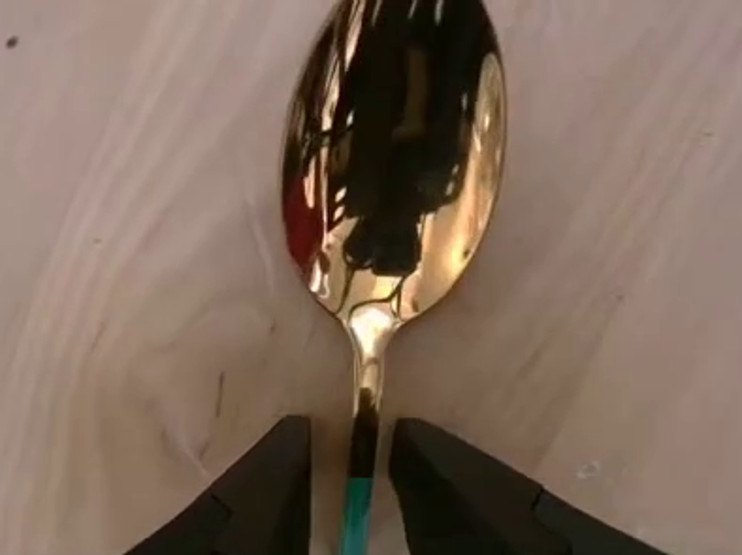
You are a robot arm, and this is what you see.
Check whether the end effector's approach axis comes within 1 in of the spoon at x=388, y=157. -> no
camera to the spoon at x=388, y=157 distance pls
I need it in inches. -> 3.7 in
